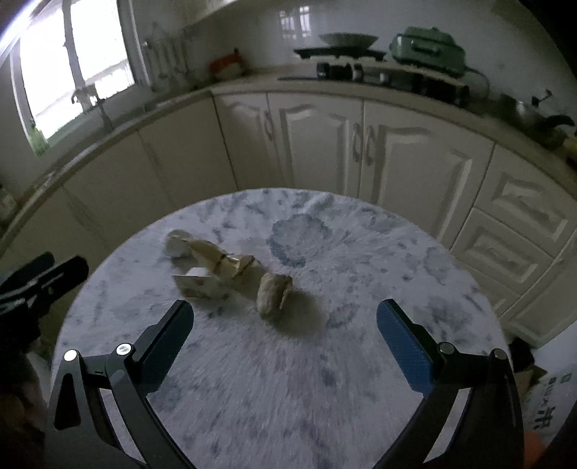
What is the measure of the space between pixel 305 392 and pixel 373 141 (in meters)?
0.691

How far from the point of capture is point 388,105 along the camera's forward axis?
0.502 meters

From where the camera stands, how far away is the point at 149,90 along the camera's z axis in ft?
3.555

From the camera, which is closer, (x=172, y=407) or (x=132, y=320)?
(x=172, y=407)

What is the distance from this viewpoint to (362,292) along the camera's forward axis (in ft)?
0.647

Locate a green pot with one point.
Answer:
(427,49)

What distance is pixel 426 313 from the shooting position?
0.168 meters

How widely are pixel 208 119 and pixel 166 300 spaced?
1.090 metres

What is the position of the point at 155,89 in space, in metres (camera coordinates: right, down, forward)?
(-0.905, -1.039, 1.115)

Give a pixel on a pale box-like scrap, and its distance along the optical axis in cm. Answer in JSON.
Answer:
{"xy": [202, 284], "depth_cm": 20.7}

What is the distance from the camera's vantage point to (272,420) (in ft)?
0.421

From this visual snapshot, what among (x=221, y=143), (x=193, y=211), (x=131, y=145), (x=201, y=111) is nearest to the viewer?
(x=193, y=211)

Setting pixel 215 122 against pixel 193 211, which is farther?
pixel 215 122

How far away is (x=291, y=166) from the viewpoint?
95.3 cm

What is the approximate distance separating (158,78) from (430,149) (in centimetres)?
167.7

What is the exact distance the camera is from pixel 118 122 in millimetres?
1020

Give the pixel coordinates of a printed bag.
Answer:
[551, 403]

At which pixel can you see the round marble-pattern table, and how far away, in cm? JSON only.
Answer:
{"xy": [337, 355], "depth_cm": 16.1}

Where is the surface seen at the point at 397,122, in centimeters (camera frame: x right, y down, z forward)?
(33.1, -33.0, 52.0)

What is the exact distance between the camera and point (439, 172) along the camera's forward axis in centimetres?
52.1

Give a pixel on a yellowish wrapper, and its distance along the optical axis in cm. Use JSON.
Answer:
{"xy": [216, 258], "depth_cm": 21.5}

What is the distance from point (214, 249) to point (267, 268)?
5.9 centimetres
